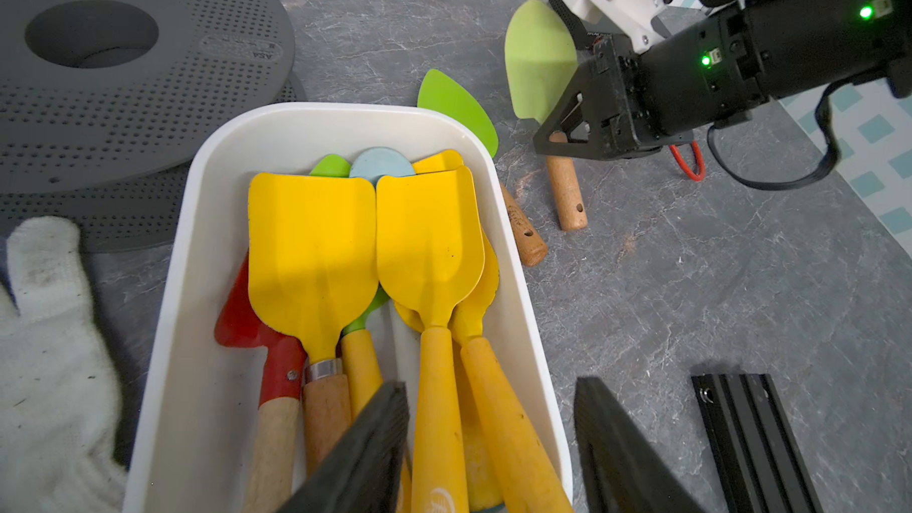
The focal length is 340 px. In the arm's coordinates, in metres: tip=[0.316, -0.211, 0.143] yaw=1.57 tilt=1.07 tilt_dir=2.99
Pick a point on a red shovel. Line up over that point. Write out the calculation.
Red shovel: at (239, 315)
Going straight down, the gripper lands at: (440, 417)
Offset right in the picture ~ -0.104 m
Offset up in the picture ~ 0.042 m
Picture right, in the arm's axes = (cos(yaw), sin(yaw)) = (cos(1.57), sin(1.57)) = (0.001, 1.000)
Picture up, in the arm's axes = (-sin(yaw), cos(yaw)) = (-1.000, 0.001)
Move = offset right * picture right + offset up * picture up = -0.104 * (0.001, 1.000) + 0.042 * (-1.000, 0.001) = (-0.042, -0.104) m
Goal = tip + move = (0.316, -0.211) + (-0.042, -0.104) = (0.274, -0.315) m
Length of the move = sqrt((-0.042)**2 + (-0.104)**2) = 0.112 m
Lined up before moving (within 0.02 m)? 0.112 >= 0.02, so no
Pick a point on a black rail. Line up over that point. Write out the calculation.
Black rail: at (750, 438)
Going straight down, the gripper lands at: (440, 417)
Offset right in the picture ~ 0.226 m
Offset up in the picture ~ -0.007 m
Picture right, in the arm's axes = (cos(yaw), sin(yaw)) = (cos(1.57), sin(1.57)) = (0.001, 1.000)
Picture up, in the arm's axes = (-sin(yaw), cos(yaw)) = (-1.000, 0.001)
Move = offset right * picture right + offset up * picture up = 0.226 * (0.001, 1.000) + (-0.007) * (-1.000, 0.001) = (0.007, 0.226) m
Goal = tip + move = (0.316, -0.211) + (0.007, 0.226) = (0.323, 0.015) m
Length of the move = sqrt(0.007**2 + 0.226**2) = 0.226 m
Lined up before moving (within 0.02 m)? 0.226 >= 0.02, so no
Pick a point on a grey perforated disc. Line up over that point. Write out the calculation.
Grey perforated disc: at (131, 117)
Going straight down, the gripper lands at: (440, 417)
Offset right in the picture ~ -0.171 m
Offset up in the picture ~ 0.121 m
Picture right, in the arm's axes = (cos(yaw), sin(yaw)) = (cos(1.57), sin(1.57)) = (0.001, 1.000)
Picture up, in the arm's axes = (-sin(yaw), cos(yaw)) = (-1.000, 0.001)
Move = offset right * picture right + offset up * picture up = -0.171 * (0.001, 1.000) + 0.121 * (-1.000, 0.001) = (-0.121, -0.171) m
Goal = tip + move = (0.316, -0.211) + (-0.121, -0.171) = (0.195, -0.382) m
Length of the move = sqrt((-0.121)**2 + (-0.171)**2) = 0.209 m
Lined up before moving (within 0.02 m)? 0.209 >= 0.02, so no
